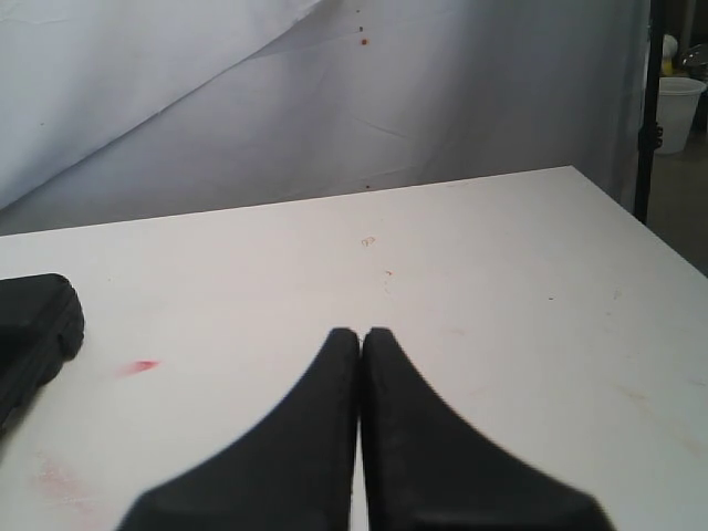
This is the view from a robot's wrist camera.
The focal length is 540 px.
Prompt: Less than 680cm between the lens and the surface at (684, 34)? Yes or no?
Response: Yes.

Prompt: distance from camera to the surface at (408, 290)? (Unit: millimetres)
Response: The range from the camera to the surface at (408, 290) is 497mm.

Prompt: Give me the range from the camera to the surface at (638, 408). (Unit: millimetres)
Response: The distance between the lens and the surface at (638, 408) is 355mm.

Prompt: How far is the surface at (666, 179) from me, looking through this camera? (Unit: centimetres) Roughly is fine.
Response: From the viewpoint of this photo, the surface at (666, 179) is 228cm away.

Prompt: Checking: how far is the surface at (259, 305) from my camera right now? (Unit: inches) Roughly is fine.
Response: The surface at (259, 305) is at a depth of 20in.

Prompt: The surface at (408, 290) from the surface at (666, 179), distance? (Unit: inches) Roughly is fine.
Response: The distance of the surface at (408, 290) from the surface at (666, 179) is about 87in.

